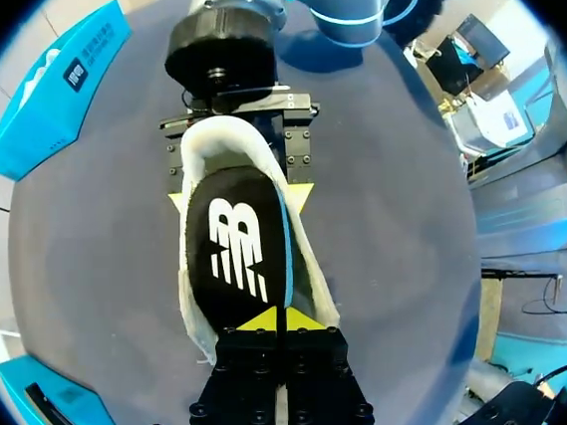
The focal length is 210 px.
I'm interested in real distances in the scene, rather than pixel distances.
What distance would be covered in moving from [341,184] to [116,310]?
0.983 feet

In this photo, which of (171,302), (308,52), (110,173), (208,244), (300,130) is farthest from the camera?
(308,52)

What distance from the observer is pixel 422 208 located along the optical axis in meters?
0.23

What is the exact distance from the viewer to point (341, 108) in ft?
0.81

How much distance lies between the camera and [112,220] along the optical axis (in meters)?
0.19

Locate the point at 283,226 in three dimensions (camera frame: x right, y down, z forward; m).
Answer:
(0.000, 0.007, 0.109)

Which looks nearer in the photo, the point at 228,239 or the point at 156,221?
the point at 228,239

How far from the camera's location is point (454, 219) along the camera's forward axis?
235 millimetres

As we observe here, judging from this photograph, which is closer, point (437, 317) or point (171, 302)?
point (171, 302)

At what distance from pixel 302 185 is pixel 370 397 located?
0.890 ft

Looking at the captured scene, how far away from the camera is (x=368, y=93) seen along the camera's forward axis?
0.860 feet

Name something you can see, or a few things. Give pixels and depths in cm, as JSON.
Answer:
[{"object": "black insole", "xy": [235, 248], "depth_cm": 10.6}]

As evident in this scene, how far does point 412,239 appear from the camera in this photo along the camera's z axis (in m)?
0.22

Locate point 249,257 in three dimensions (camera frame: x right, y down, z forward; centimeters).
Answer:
(-1.7, 2.3, 10.5)

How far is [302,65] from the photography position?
0.26 m

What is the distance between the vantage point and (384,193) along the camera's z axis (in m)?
0.23

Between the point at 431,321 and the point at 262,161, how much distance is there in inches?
11.17

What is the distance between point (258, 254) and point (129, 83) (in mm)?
371
